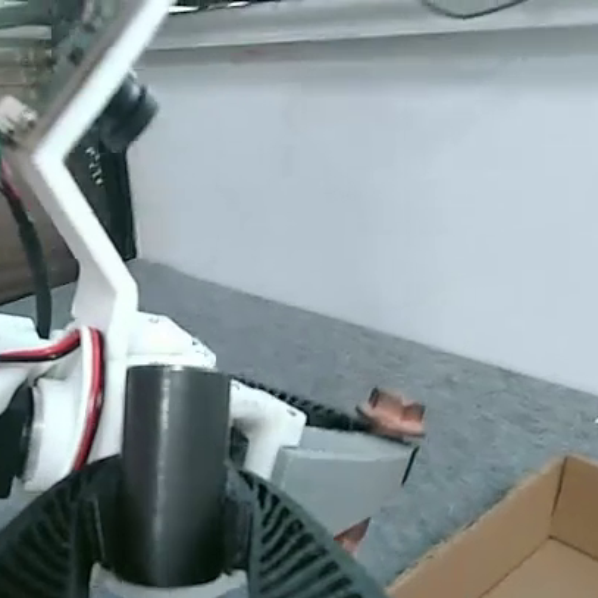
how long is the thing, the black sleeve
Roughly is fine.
approx. 37 mm
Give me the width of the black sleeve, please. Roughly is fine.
approx. 18 mm
